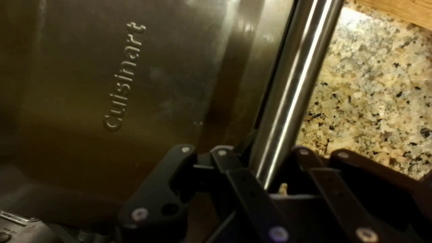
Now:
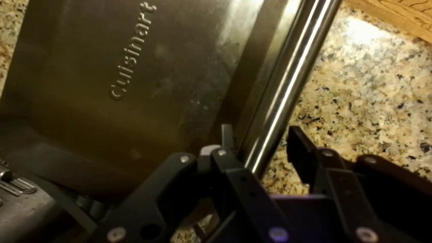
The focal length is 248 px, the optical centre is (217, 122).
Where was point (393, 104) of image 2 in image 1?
[392, 93]
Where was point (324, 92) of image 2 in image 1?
[322, 88]
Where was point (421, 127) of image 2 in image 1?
[420, 113]
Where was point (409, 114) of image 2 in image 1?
[408, 102]
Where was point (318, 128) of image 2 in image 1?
[319, 124]
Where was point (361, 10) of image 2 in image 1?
[354, 1]
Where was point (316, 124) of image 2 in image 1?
[317, 120]
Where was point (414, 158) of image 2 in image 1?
[415, 144]
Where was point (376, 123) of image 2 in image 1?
[377, 114]
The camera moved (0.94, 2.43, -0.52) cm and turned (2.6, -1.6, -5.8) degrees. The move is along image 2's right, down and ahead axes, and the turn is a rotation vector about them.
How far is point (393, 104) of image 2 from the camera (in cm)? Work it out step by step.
Match in image 1: (392, 93)
Lens distortion: small
Without the rotation = (392, 93) rotated by (-2.6, 1.6, 5.8) degrees = (404, 122)
Disparity in y = 122 − 104 = 18 px
Pixels from centre = 122 − 122 = 0 px
Depth = (focal length × move down − pixels from centre × move ahead) ÷ disparity = (248 × 2.43 − 0 × (-0.52)) ÷ 18 = (602.64 − 0) ÷ 18 = 602.64 ÷ 18 = 33.5 cm
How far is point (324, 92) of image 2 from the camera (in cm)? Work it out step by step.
Match in image 1: (322, 88)
Lens distortion: small
Without the rotation = (322, 88) rotated by (-2.6, 1.6, 5.8) degrees = (332, 110)
Disparity in y = 110 − 92 = 18 px
Pixels from centre = 110 − 122 = -12 px
Depth = (focal length × move down − pixels from centre × move ahead) ÷ disparity = (248 × 2.43 − (-12) × (-0.52)) ÷ 18 = (602.64 − 6.24) ÷ 18 = 596.4 ÷ 18 = 33.1 cm
